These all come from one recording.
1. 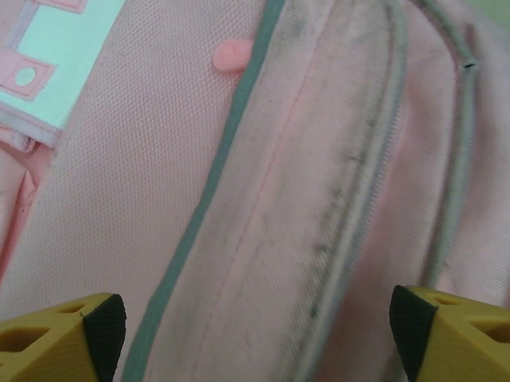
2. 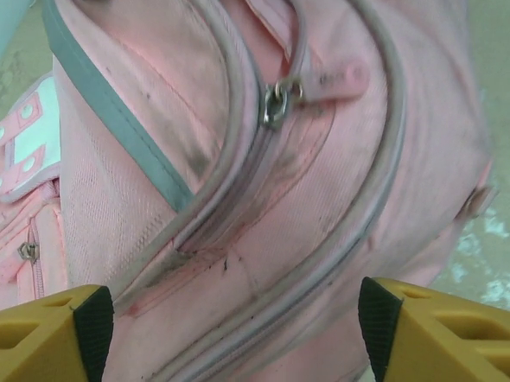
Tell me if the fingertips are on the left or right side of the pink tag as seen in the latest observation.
right
